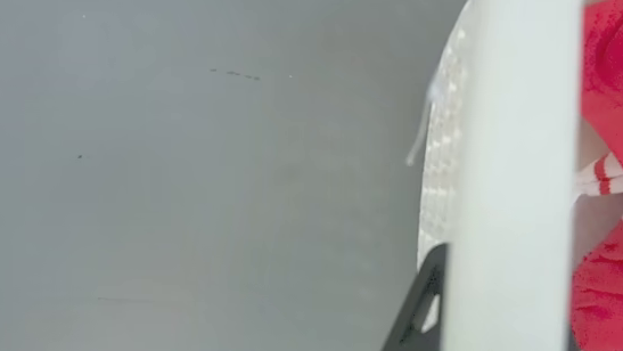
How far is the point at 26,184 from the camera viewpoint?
20.7cm

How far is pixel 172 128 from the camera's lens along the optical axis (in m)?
0.209

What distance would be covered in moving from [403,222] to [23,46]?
0.136m

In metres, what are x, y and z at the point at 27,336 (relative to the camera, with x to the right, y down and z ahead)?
(-0.092, 0.054, 0.208)

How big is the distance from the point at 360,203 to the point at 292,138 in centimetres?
3.4

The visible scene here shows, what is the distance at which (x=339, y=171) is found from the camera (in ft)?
0.693

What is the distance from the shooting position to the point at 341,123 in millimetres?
211

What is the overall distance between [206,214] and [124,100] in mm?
45

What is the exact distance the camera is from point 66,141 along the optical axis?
0.208m

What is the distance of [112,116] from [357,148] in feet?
0.265

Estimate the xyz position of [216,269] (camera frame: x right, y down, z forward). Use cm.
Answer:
(-3.2, 3.4, 21.1)

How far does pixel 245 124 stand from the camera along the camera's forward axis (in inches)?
8.27

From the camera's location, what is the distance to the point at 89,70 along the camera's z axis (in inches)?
8.17

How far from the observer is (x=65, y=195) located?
208 millimetres

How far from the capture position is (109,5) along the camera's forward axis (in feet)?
0.680

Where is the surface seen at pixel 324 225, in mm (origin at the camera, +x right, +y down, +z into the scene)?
(5, 18, 211)

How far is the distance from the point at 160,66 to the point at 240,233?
0.061 m
